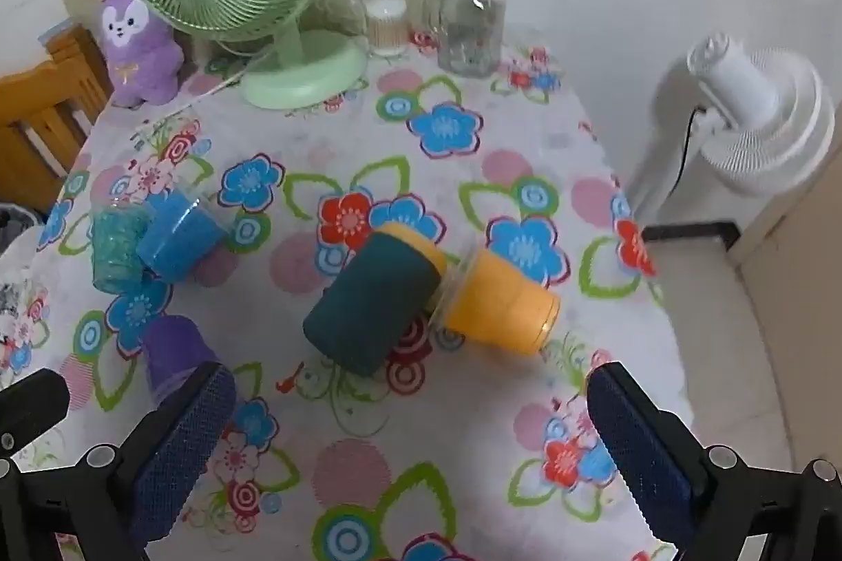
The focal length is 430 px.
From the camera's view, the purple plush toy at (144, 58) is not on which side of the white floor fan at (744, 138): left or right?
Answer: right
If I'm facing the camera, should I look to my left or right of the purple plush toy at (144, 58) to find the orange cup at (488, 303)?
Answer: left
If the rule is 'grab the orange cup at (488, 303) unless it is closer to the camera than the purple plush toy at (144, 58)', should the orange cup at (488, 303) be grabbed?
Answer: no
If a photographer sorted just the purple plush toy at (144, 58) and the orange cup at (488, 303) into near and far layers, would the orange cup at (488, 303) go in the foreground or the background?
Answer: the foreground
Packing a shelf left to right in the order shown in the photo, does the white floor fan at (744, 138) go in after or before the orange cup at (488, 303)?
Answer: after
